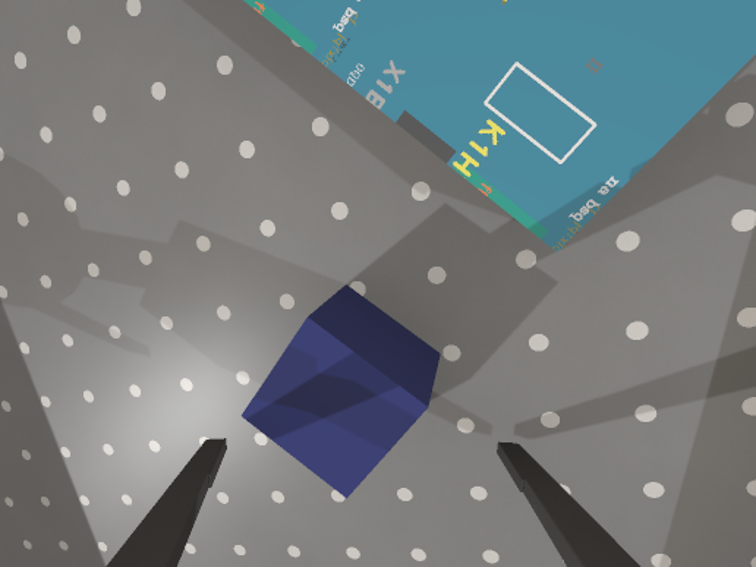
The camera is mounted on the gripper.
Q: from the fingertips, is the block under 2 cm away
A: No
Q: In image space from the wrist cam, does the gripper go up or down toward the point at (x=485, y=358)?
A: up
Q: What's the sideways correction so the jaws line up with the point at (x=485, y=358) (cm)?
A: 4.1 to the right
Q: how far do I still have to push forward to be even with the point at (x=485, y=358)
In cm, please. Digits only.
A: 0.7
